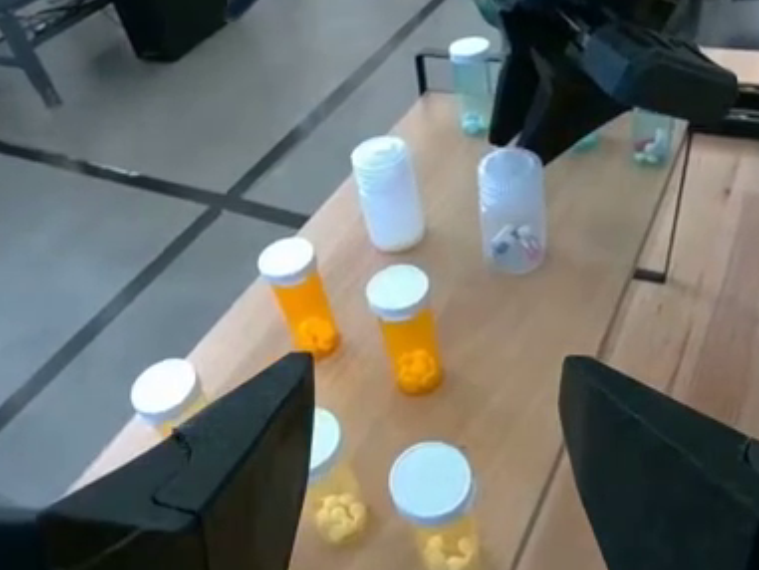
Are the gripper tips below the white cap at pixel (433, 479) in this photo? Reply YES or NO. NO
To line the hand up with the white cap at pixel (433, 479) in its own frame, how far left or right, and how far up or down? right by 0.3 centimeters / down by 7.3 centimeters
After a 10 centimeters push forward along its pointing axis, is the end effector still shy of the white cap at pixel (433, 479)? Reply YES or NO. NO
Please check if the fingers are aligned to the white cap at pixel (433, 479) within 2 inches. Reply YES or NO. NO
